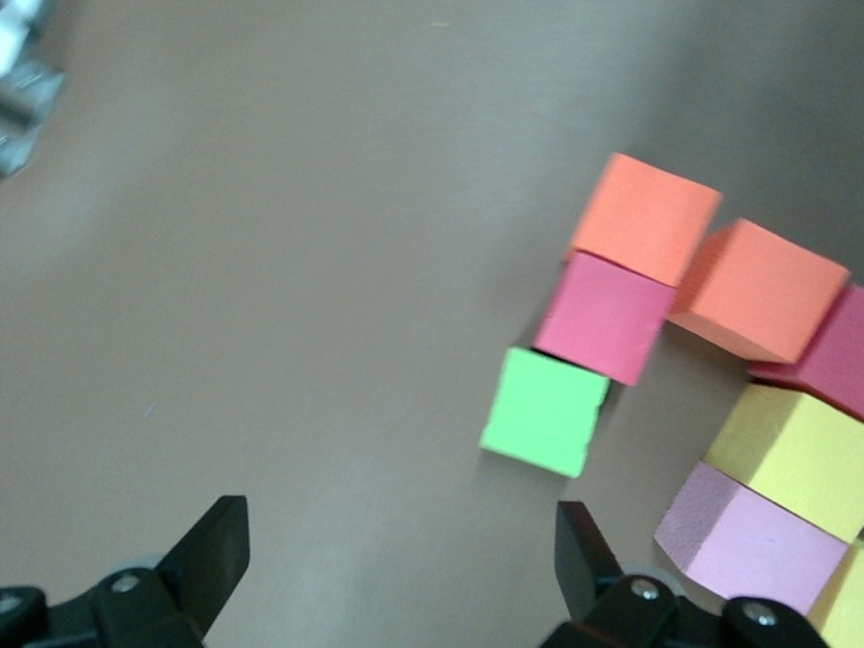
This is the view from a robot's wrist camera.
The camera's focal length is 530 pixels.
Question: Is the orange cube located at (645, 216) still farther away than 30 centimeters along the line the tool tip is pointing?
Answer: nope

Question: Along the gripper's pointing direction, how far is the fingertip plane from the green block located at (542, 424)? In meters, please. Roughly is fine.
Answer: roughly 0.13 meters

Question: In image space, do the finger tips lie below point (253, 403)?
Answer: yep

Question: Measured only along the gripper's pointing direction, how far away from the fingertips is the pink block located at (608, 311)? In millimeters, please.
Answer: roughly 142 millimeters

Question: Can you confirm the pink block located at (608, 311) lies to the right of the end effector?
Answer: yep

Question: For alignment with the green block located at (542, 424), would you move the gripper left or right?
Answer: right

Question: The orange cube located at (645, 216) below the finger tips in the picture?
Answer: nope

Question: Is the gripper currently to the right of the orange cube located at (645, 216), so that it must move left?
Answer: nope

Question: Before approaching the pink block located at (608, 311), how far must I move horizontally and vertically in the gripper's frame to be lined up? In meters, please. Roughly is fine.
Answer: right: 0.11 meters and up: 0.06 meters

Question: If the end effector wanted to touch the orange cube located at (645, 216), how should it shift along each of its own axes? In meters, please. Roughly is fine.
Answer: right: 0.13 meters, up: 0.11 meters and forward: 0.15 meters

